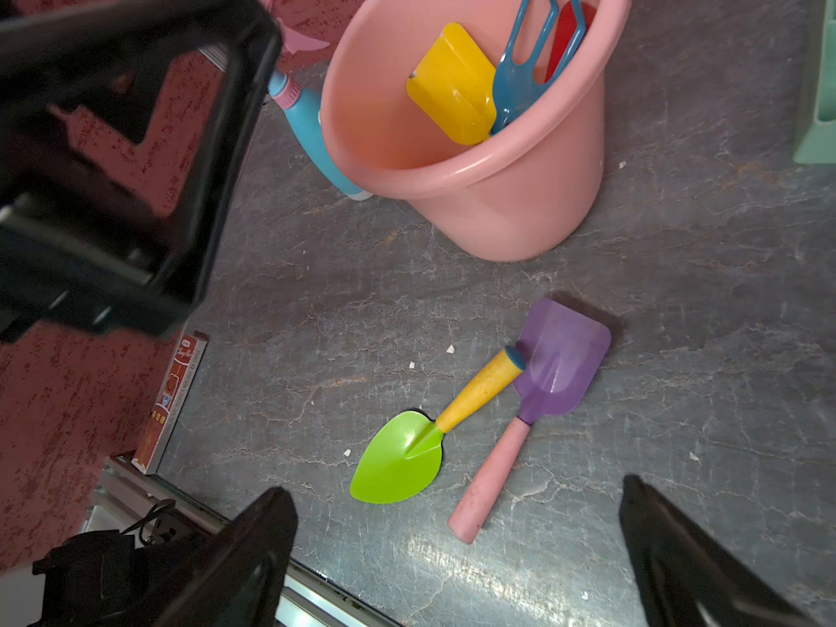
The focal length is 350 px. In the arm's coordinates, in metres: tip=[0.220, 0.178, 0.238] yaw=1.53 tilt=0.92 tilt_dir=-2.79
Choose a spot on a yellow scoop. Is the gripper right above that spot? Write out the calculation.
Yellow scoop: pixel (451, 81)
Going straight down, the gripper lands at: (581, 471)
Offset right in the picture ≈ -0.065 m
Offset up in the picture ≈ 0.313 m
Picture right, in the arm's axes = (cos(yaw), sin(yaw)) = (cos(1.53), sin(1.53)) = (0.041, 0.999)
Picture up, in the arm's axes = (-sin(yaw), cos(yaw)) = (-0.999, 0.041)
Move = offset right * picture right + offset up * picture up = -0.065 * (0.041, 0.999) + 0.313 * (-0.999, 0.041) = (-0.315, -0.052) m
New position = tip + move = (0.220, 0.178) + (-0.315, -0.052) = (-0.095, 0.126) m
Distance to move = sqrt((-0.315)^2 + (-0.052)^2) = 0.319 m
Lined up (within 0.02 m)? 0.319 >= 0.02, so no
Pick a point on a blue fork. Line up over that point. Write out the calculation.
Blue fork: pixel (517, 90)
Going straight down, the gripper lands at: (581, 471)
Offset right in the picture ≈ -0.004 m
Offset up in the picture ≈ 0.279 m
Picture right, in the arm's axes = (cos(yaw), sin(yaw)) = (cos(1.53), sin(1.53)) = (0.041, 0.999)
Picture up, in the arm's axes = (-sin(yaw), cos(yaw)) = (-0.999, 0.041)
Move = offset right * picture right + offset up * picture up = -0.004 * (0.041, 0.999) + 0.279 * (-0.999, 0.041) = (-0.279, 0.007) m
New position = tip + move = (0.220, 0.178) + (-0.279, 0.007) = (-0.059, 0.185) m
Distance to move = sqrt((-0.279)^2 + 0.007^2) = 0.279 m
Lined up before the move (within 0.02 m)? 0.279 >= 0.02, so no
